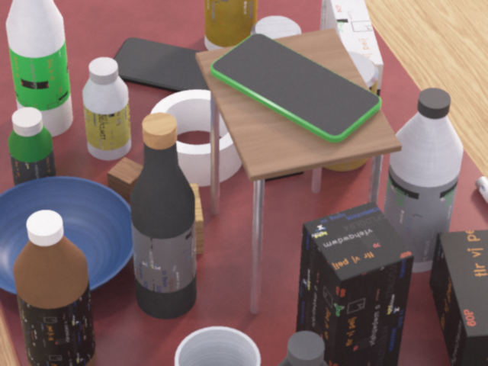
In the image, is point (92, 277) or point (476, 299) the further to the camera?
point (92, 277)

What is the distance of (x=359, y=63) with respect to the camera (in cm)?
140.2

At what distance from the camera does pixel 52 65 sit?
1427 millimetres

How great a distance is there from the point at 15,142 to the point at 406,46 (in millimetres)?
1370

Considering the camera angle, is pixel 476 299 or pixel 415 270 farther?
pixel 415 270

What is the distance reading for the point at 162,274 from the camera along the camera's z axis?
4.142 feet

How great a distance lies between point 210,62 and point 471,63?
4.539 feet

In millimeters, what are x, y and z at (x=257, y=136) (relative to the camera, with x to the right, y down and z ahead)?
(12, -41, 1197)

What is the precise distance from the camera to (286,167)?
3.835 ft

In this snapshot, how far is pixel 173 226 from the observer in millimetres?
1219

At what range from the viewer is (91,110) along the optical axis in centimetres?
142.3

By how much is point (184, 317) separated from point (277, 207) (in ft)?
0.585

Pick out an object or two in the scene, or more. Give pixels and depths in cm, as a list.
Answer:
- bottle (424, 177): 126.3 cm

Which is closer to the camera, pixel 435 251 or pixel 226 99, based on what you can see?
pixel 226 99

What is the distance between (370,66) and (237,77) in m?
0.211

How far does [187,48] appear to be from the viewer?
1.610m

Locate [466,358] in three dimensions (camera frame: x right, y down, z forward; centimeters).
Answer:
(20.4, 16.1, 122.7)

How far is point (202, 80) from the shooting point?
1.555m
